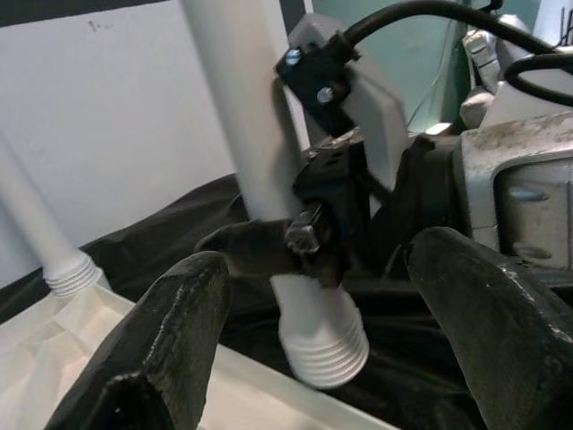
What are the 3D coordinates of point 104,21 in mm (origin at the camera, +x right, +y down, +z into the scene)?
(-275, -285, 535)

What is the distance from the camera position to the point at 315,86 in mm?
142

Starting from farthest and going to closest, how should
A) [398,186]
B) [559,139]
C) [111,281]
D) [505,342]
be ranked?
[111,281] > [398,186] > [559,139] > [505,342]

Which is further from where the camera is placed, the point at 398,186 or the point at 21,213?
the point at 21,213

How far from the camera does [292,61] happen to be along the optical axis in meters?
0.14

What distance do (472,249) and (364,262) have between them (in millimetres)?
71

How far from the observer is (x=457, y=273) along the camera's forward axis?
81 millimetres

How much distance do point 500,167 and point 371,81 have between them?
0.05 m

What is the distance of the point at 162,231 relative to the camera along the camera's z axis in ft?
1.69

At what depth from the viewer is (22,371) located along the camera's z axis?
302mm

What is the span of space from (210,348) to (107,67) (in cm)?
58.4

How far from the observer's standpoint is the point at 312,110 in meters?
0.15

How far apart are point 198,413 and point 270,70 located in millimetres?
136

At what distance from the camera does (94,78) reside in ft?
1.75

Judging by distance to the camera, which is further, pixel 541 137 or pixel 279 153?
pixel 279 153

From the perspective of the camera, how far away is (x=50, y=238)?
1.478 feet

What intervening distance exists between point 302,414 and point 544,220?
18.1 cm

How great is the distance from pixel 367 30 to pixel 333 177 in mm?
56

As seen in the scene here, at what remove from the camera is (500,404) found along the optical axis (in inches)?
2.68

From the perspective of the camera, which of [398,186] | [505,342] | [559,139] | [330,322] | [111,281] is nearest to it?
[505,342]

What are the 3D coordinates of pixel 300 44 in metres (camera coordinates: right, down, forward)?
(0.004, -0.067, 0.143)

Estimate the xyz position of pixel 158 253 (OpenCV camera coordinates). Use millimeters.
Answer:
(-166, 49, 461)
